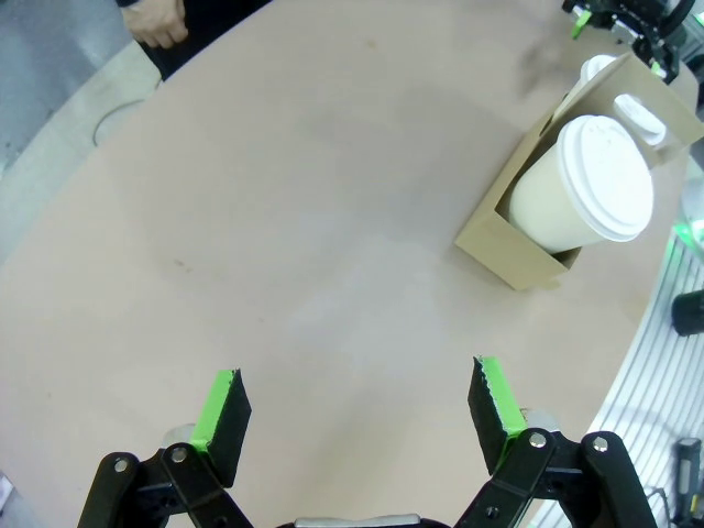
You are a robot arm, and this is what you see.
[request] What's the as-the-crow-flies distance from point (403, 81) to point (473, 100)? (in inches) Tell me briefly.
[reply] Around 3.4 inches.
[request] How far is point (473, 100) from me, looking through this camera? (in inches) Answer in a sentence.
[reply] I'd say 17.0 inches.
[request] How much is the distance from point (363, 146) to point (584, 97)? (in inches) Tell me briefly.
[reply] Roughly 9.0 inches.
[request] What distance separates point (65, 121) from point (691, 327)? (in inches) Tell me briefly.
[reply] Looks like 87.9 inches.
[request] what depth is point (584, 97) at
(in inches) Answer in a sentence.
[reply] That's 9.2 inches.
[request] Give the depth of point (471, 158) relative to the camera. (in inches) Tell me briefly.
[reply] About 16.2 inches from the camera.
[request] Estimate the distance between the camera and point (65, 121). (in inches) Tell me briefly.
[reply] Close to 54.4 inches.
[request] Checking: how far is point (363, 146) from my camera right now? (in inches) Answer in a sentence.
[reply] I'd say 15.8 inches.
